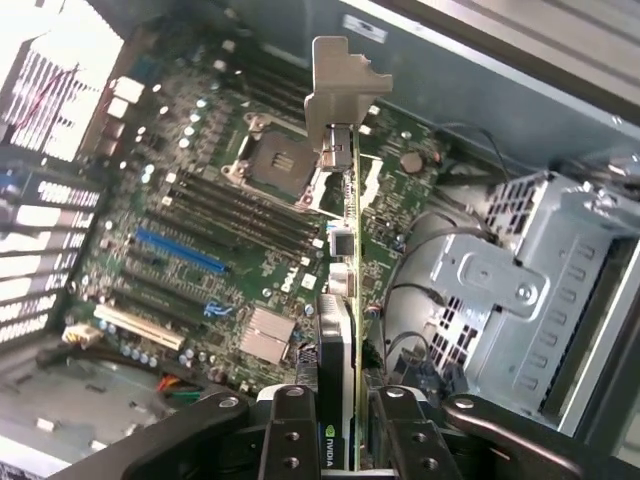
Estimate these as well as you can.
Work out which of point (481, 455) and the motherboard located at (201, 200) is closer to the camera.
Point (481, 455)
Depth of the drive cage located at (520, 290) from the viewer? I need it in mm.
309 mm
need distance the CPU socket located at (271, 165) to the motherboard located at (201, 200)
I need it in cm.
7.5 cm
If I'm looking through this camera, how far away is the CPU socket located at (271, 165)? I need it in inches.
14.9 in
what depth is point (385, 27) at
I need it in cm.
25.8 cm
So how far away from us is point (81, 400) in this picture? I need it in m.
0.300 m
